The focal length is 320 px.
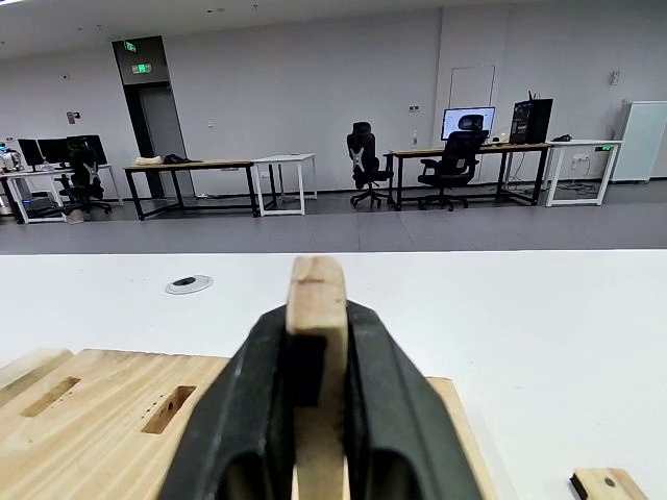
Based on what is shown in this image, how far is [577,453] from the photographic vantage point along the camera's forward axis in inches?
6.01

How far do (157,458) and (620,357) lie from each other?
0.900ft

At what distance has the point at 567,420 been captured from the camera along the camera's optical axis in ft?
0.560

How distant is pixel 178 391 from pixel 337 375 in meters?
0.128

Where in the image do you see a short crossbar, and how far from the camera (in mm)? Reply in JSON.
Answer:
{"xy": [316, 292], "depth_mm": 72}

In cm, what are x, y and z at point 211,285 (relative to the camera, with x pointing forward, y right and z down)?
(34.3, -12.8, 1.1)

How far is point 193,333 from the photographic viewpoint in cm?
26.5

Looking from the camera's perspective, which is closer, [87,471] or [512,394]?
[87,471]

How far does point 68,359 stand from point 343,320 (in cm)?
22.0

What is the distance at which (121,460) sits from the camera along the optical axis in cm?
13.0

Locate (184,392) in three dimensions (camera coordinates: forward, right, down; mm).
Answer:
(162, -73, 59)

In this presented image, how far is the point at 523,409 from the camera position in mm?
178

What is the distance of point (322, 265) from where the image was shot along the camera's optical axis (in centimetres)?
8.1

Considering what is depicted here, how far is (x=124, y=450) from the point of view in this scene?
13.4 centimetres

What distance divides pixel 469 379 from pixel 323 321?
172mm

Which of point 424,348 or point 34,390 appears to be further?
point 424,348

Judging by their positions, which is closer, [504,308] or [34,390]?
[34,390]

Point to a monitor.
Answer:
[451, 120]

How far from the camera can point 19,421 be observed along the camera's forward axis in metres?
0.149
